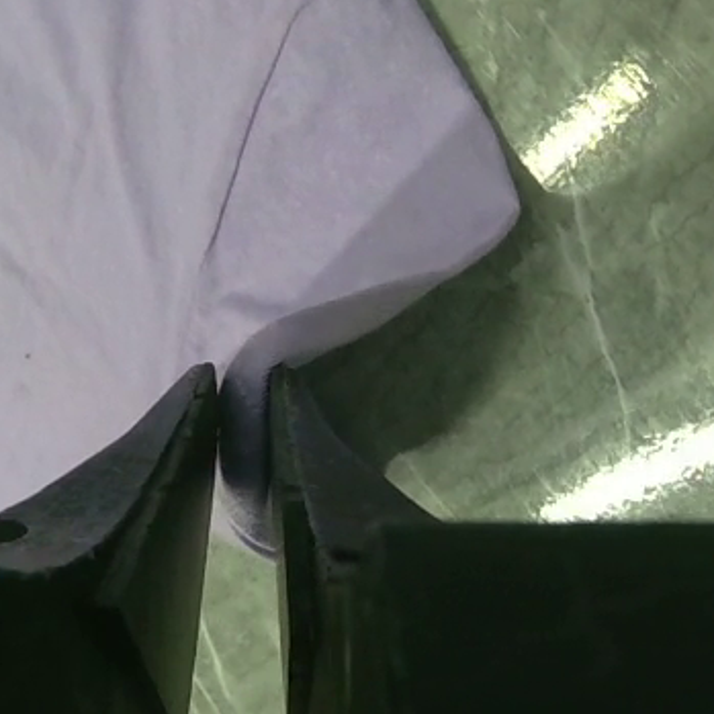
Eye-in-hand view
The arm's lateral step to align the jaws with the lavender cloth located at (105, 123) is 5.8 cm left.
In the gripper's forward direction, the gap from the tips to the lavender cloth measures 15.8 cm.
